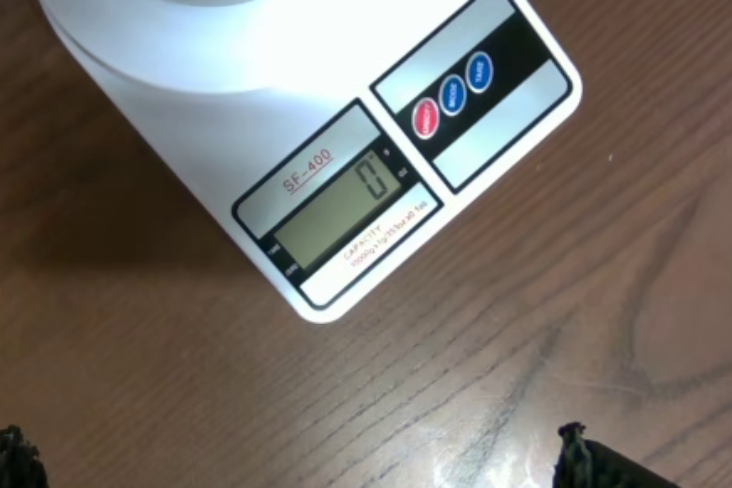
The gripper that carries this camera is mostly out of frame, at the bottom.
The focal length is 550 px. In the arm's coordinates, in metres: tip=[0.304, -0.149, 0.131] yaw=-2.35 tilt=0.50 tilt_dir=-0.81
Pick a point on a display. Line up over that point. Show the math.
Display: pixel (361, 190)
Going straight down, the gripper lands at: (291, 369)
Offset right in the image ≈ 0.027 m
Offset up in the image ≈ 0.074 m
Image right, in the arm's axes = (cos(yaw), sin(yaw)) = (cos(-2.35), sin(-2.35)) = (-0.703, -0.711)
Image up, in the arm's axes = (-sin(yaw), cos(yaw)) = (0.711, -0.703)
Move = offset right * image right + offset up * image up = 0.027 * (-0.703, -0.711) + 0.074 * (0.711, -0.703) = (0.034, -0.071) m
Target = tip + move = (0.304, -0.149) + (0.034, -0.071) = (0.338, -0.220) m
Distance to move = sqrt(0.034^2 + (-0.071)^2) = 0.079 m
Lined up already (within 0.02 m)? 0.079 >= 0.02, so no
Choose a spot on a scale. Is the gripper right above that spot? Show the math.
Scale: pixel (339, 98)
Going straight down, the gripper lands at: (291, 369)
Offset right in the image ≈ 0.017 m
Offset up in the image ≈ 0.109 m
Image right, in the arm's axes = (cos(yaw), sin(yaw)) = (cos(-2.35), sin(-2.35)) = (-0.703, -0.711)
Image up, in the arm's axes = (-sin(yaw), cos(yaw)) = (0.711, -0.703)
Move = offset right * image right + offset up * image up = 0.017 * (-0.703, -0.711) + 0.109 * (0.711, -0.703) = (0.066, -0.089) m
Target = tip + move = (0.304, -0.149) + (0.066, -0.089) = (0.370, -0.238) m
Distance to move = sqrt(0.066^2 + (-0.089)^2) = 0.111 m
Lined up (within 0.02 m)? 0.111 >= 0.02, so no
